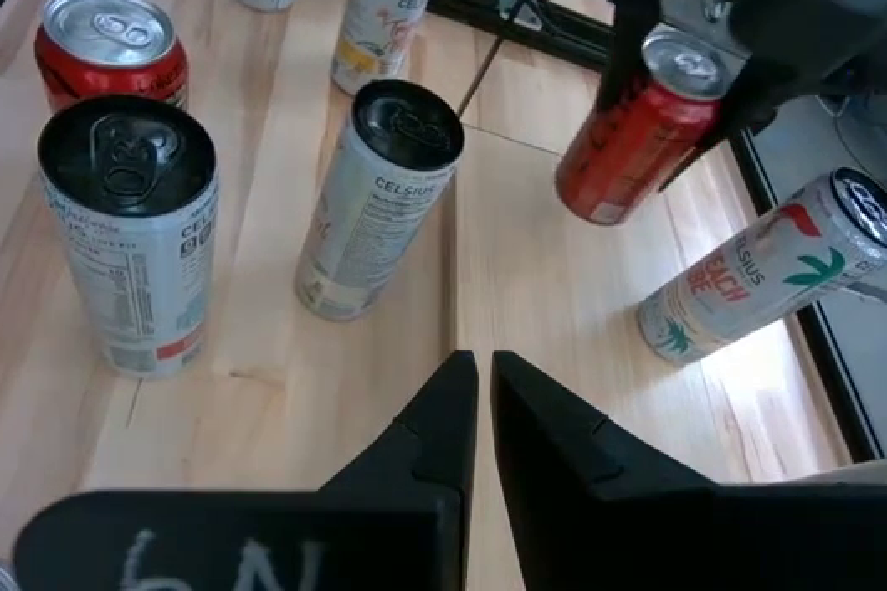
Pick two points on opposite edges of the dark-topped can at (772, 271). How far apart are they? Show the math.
Physical span ≈ 5.3 cm
Opposite edges: (750, 228), (793, 310)
Span in pixels = √((793 − 750)² + (310 − 228)²) = 93 px
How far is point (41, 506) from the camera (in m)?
0.253
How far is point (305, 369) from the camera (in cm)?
33.3
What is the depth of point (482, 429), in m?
0.308
